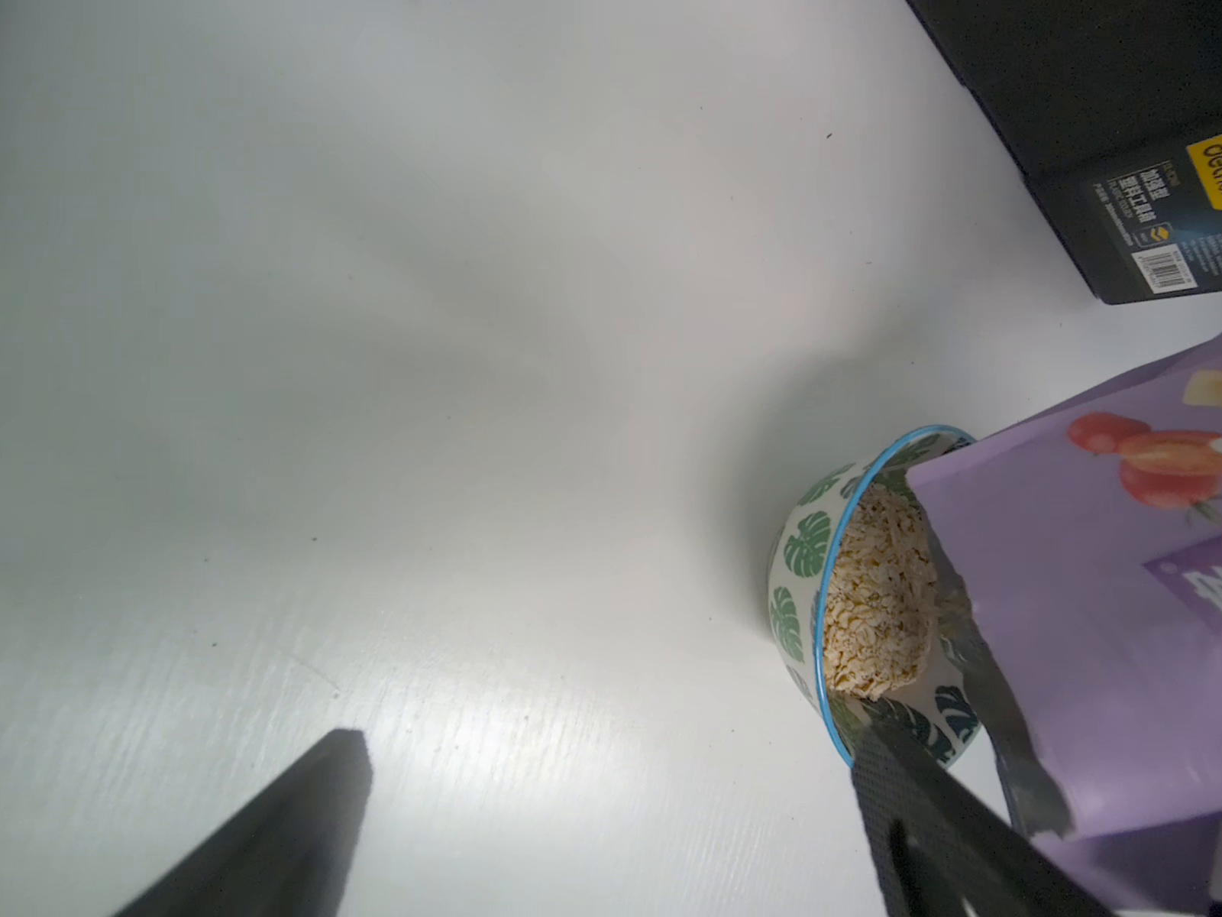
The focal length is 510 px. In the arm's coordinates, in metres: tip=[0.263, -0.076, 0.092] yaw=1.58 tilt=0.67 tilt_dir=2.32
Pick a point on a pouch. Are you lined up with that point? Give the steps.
Pouch: pixel (1163, 573)
Where the gripper would land if it went straight down: (484, 618)
Error right in the picture: about 0.131 m
Error up in the picture: about 0.023 m
Picture right, in the arm's axes = (cos(yaw), sin(yaw)) = (cos(1.58), sin(1.58)) = (-0.009, 1.000)
Picture up, in the arm's axes = (-sin(yaw), cos(yaw)) = (-1.000, -0.009)
Move = error right * picture right + error up * picture up = 0.131 * (-0.009, 1.000) + 0.023 * (-1.000, -0.009) = (-0.024, 0.131) m
New position = tip + move = (0.263, -0.076) + (-0.024, 0.131) = (0.239, 0.055) m
Length of the move = sqrt((-0.024)^2 + 0.131^2) = 0.133 m
Lined up (within 0.02 m)? 0.133 >= 0.02, so no
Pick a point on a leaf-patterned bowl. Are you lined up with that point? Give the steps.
Leaf-patterned bowl: pixel (805, 556)
Where the gripper would land if it went straight down: (484, 618)
Error right in the picture: about 0.093 m
Error up in the picture: about 0.017 m
Picture right, in the arm's axes = (cos(yaw), sin(yaw)) = (cos(1.58), sin(1.58)) = (-0.009, 1.000)
Picture up, in the arm's axes = (-sin(yaw), cos(yaw)) = (-1.000, -0.009)
Move = error right * picture right + error up * picture up = 0.093 * (-0.009, 1.000) + 0.017 * (-1.000, -0.009) = (-0.018, 0.093) m
New position = tip + move = (0.263, -0.076) + (-0.018, 0.093) = (0.245, 0.017) m
Length of the move = sqrt((-0.018)^2 + 0.093^2) = 0.095 m
Lined up (within 0.02 m)? 0.095 >= 0.02, so no
